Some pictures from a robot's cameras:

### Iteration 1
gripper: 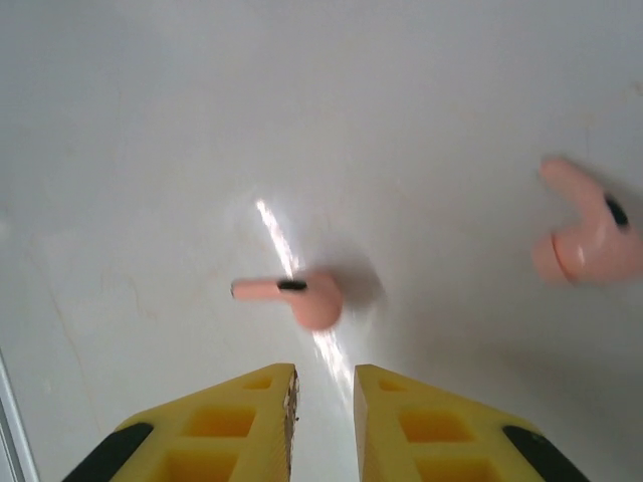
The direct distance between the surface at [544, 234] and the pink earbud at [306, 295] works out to 2.5 inches.
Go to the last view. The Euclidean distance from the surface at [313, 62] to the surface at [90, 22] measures 4.5 inches.
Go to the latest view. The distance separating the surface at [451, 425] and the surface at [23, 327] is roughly 8.5 inches.

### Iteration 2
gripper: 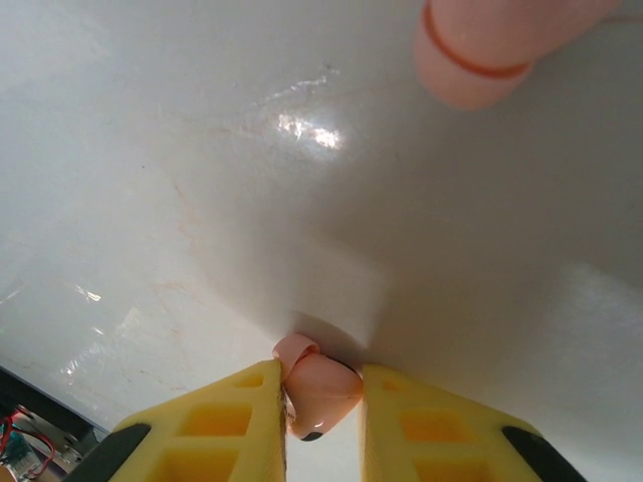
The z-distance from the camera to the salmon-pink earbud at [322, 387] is 3.2 inches.

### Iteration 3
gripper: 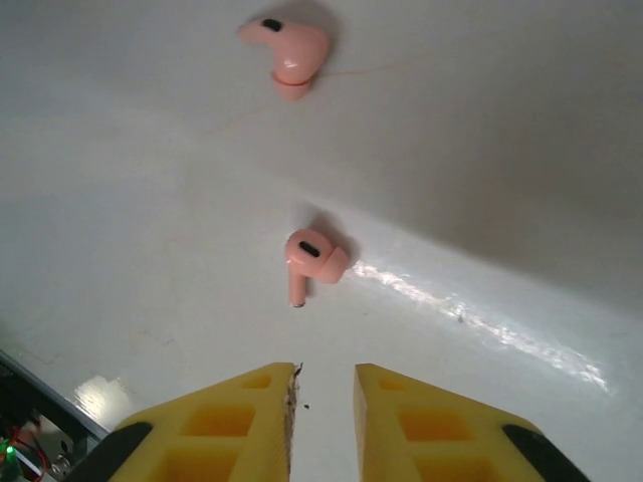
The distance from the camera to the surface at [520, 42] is 3.9 inches.
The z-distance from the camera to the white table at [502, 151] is 4.3 inches.
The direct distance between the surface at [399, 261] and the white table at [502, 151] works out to 1.8 inches.

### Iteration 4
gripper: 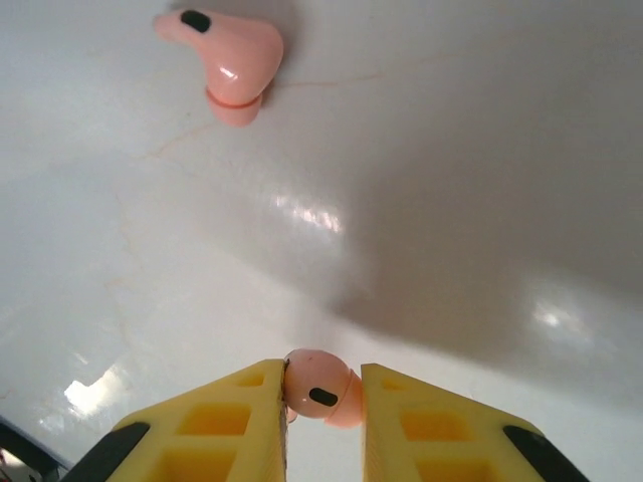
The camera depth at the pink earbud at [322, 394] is 3.1 inches.
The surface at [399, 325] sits 4.0 inches from the camera.

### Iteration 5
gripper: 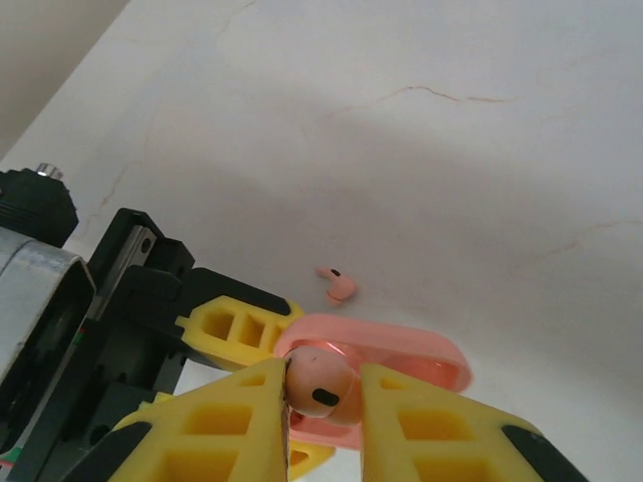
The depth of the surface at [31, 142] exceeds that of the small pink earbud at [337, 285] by 8.2 inches.
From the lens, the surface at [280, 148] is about 12.7 inches away.
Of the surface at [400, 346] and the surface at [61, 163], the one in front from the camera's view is the surface at [400, 346].
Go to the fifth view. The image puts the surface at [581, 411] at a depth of 7.7 inches.
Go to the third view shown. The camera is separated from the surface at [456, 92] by 4.3 inches.
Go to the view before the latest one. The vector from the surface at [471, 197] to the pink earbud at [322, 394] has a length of 2.0 inches.
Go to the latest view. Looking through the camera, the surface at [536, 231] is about 9.1 inches away.
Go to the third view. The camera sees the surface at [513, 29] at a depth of 3.9 inches.
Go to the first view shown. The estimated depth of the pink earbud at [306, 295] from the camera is 4.3 inches.
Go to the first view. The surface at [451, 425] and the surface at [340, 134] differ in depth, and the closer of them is the surface at [451, 425].
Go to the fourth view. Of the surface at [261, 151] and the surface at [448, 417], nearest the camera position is the surface at [448, 417].
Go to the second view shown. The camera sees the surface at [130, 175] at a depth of 3.3 inches.
